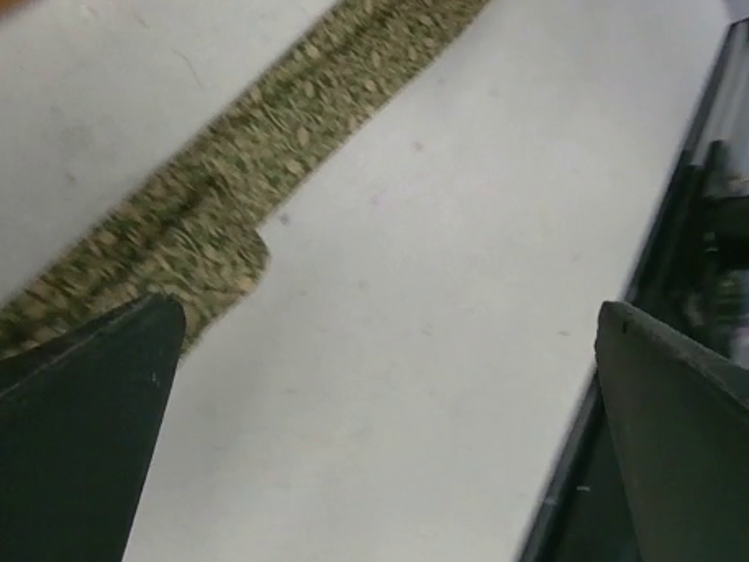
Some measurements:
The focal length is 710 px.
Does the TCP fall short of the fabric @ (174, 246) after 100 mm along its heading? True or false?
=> false
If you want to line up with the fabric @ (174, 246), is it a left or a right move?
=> Left, no doubt.
